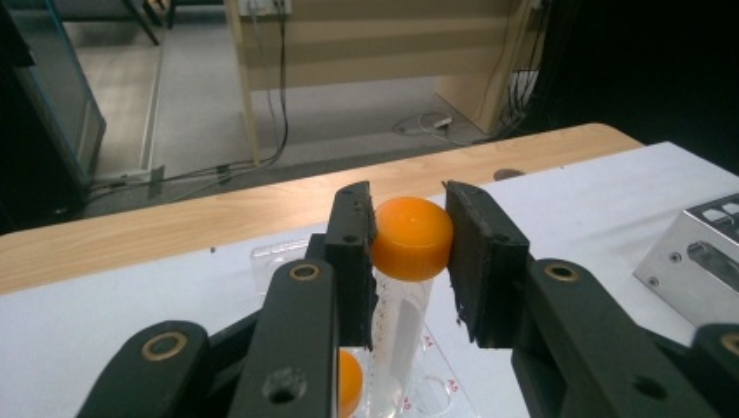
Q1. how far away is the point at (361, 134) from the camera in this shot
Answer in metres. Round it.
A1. 1.88

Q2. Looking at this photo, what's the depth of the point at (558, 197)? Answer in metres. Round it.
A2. 0.41

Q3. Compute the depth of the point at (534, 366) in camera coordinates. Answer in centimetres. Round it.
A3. 7

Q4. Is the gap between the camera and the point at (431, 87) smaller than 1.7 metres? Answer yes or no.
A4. no

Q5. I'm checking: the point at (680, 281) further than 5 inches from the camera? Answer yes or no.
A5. yes

